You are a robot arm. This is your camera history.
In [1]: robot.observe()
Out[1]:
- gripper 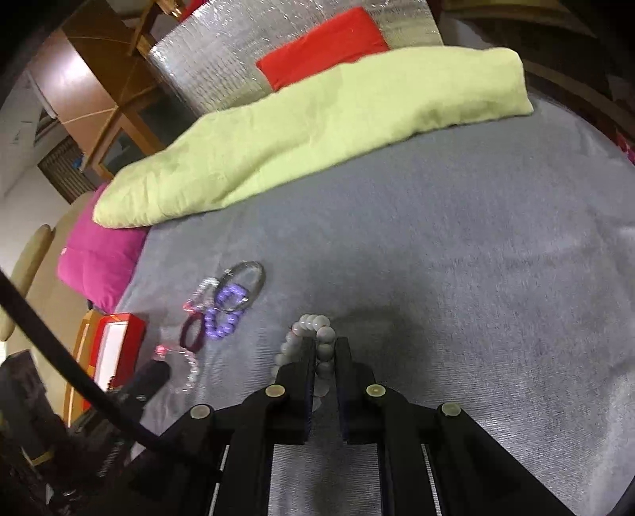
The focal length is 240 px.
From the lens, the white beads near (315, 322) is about 135 mm away.
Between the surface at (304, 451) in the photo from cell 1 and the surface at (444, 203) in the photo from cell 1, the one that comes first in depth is the surface at (304, 451) in the photo from cell 1.
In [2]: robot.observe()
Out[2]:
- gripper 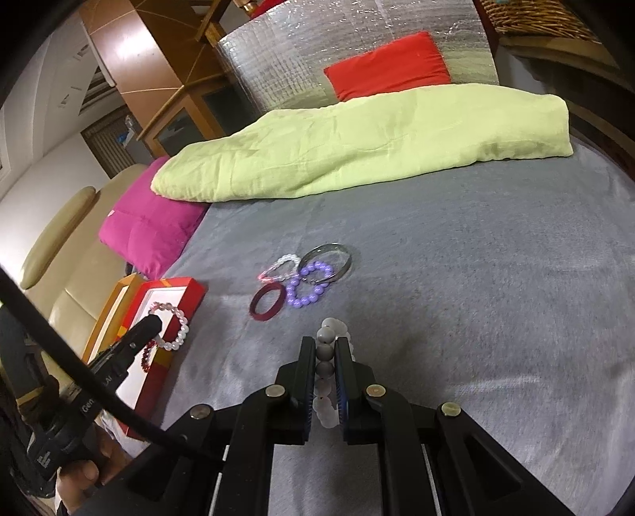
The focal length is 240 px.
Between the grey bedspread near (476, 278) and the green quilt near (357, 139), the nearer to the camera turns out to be the grey bedspread.
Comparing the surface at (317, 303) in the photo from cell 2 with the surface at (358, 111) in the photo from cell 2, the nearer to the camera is the surface at (317, 303) in the photo from cell 2.
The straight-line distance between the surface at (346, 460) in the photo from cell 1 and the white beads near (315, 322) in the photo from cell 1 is 85 mm.
